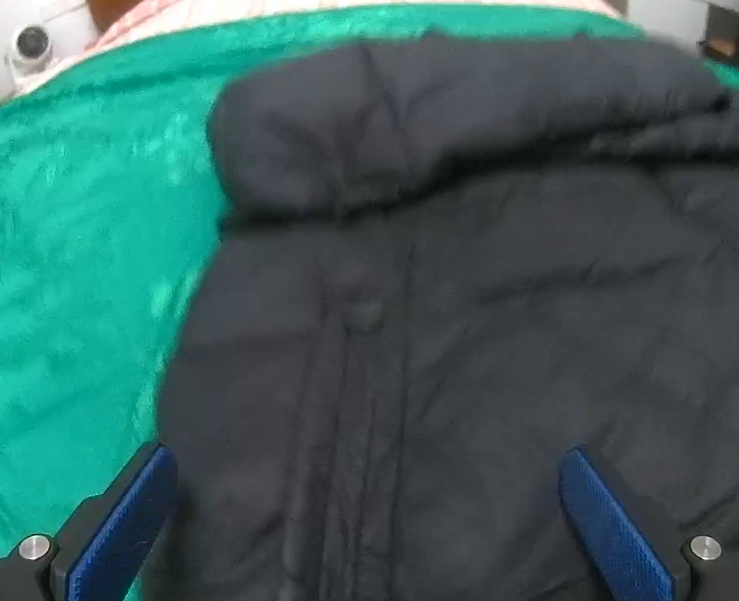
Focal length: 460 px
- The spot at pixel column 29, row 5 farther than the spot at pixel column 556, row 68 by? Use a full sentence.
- Subtracting the depth of the spot at pixel column 556, row 68 from that of the spot at pixel column 29, row 5 gives 45.3 inches.
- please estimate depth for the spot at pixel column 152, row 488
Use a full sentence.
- The estimated depth of the spot at pixel column 152, row 488 from the camera is 3.7 inches.
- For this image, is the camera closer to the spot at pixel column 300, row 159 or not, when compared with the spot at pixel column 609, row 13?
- yes
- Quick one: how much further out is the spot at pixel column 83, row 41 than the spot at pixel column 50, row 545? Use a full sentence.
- Compared with the spot at pixel column 50, row 545, the spot at pixel column 83, row 41 is farther from the lens by 59.1 inches.
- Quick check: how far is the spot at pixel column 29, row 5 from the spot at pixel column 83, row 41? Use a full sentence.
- Going straight from the spot at pixel column 29, row 5 to the spot at pixel column 83, row 41 covers 15.4 inches.
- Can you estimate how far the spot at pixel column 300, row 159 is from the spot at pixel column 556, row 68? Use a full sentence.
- The 3D distance between the spot at pixel column 556, row 68 and the spot at pixel column 300, row 159 comes to 6.2 inches.
